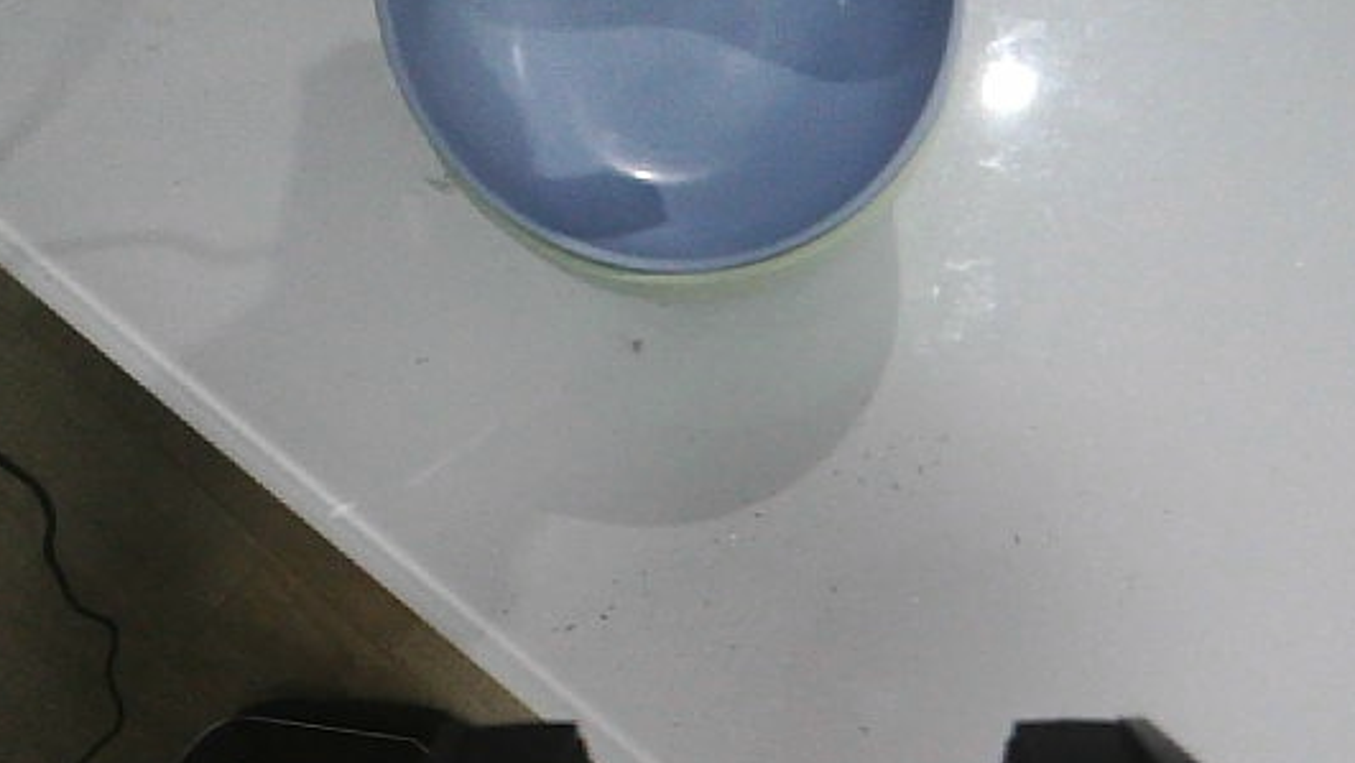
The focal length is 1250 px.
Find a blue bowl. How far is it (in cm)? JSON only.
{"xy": [677, 85], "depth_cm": 36.2}
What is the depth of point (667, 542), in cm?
34.0
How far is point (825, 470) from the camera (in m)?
0.345
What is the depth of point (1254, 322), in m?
0.354
